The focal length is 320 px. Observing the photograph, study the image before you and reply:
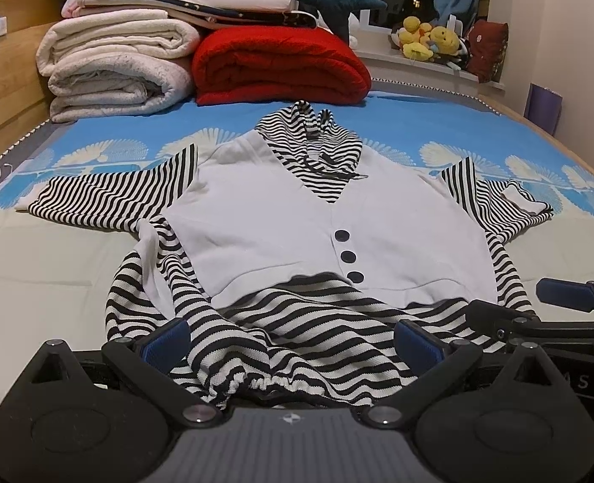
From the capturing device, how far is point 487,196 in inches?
21.44

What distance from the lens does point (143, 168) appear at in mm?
579

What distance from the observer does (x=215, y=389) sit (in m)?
0.23

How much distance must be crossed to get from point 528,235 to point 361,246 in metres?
0.35

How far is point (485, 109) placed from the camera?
49.29 inches

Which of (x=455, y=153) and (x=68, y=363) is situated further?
(x=455, y=153)

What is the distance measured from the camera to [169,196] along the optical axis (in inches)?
19.31

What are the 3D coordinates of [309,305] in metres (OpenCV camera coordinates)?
(0.012, 0.064, 0.309)

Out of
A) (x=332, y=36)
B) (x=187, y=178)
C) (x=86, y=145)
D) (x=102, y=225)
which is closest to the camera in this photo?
(x=102, y=225)

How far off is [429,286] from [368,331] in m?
0.12

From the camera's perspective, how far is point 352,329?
28.5 centimetres

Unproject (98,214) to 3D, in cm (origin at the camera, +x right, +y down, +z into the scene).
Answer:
(-32.4, -4.4, 43.8)

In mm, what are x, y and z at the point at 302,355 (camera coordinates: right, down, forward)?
(5, 105, 278)

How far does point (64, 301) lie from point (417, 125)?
0.99 metres

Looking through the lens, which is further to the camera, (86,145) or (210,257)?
(86,145)

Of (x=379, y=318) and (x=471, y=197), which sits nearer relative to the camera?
(x=379, y=318)

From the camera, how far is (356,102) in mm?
1001

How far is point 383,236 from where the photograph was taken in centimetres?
43.1

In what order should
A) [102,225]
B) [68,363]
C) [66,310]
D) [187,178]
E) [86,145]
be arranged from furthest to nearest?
1. [86,145]
2. [187,178]
3. [102,225]
4. [66,310]
5. [68,363]

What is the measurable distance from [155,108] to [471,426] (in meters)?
1.05

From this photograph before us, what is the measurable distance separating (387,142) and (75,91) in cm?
103.2

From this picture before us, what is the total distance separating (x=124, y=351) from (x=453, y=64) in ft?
6.21

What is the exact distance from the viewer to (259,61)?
847mm
